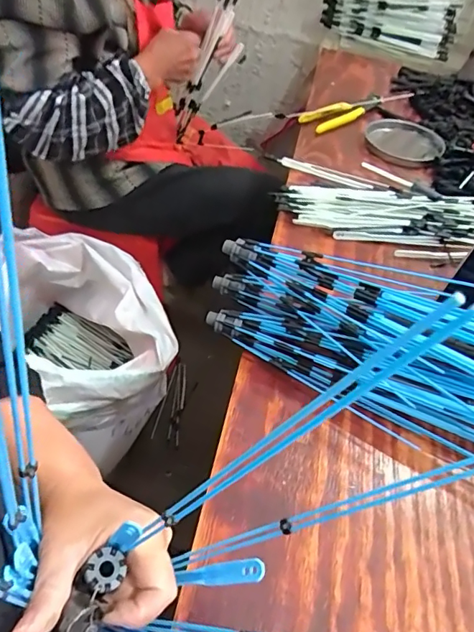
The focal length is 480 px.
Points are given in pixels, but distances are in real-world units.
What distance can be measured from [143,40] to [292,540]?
763 mm

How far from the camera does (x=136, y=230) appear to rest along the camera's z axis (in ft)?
3.335

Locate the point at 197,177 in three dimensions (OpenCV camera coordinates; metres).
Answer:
(-0.076, -0.270, 0.927)

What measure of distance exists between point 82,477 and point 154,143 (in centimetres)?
75.7

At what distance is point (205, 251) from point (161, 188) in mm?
159

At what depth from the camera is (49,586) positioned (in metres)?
0.246

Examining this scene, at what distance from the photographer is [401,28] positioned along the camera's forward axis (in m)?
1.125

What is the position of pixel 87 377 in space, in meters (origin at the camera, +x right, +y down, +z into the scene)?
(-0.232, 0.096, 0.741)

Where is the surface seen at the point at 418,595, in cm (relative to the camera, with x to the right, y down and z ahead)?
(13.5, 20.8, 35.4)

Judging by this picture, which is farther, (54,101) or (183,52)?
(183,52)

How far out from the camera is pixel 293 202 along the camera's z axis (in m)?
0.637

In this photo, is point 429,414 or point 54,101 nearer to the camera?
point 429,414

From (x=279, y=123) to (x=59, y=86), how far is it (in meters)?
0.866

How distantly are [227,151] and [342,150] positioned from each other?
0.313 metres

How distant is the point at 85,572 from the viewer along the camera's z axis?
26.0 cm

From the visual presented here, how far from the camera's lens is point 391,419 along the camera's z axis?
0.440 m

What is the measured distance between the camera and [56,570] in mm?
254

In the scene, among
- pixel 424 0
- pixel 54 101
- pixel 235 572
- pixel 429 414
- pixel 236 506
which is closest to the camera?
pixel 235 572

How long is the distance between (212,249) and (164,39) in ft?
1.283

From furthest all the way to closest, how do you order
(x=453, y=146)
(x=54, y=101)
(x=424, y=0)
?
(x=424, y=0) > (x=453, y=146) > (x=54, y=101)

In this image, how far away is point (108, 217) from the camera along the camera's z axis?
100.0cm

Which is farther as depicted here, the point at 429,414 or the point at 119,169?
the point at 119,169

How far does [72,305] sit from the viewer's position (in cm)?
106.2
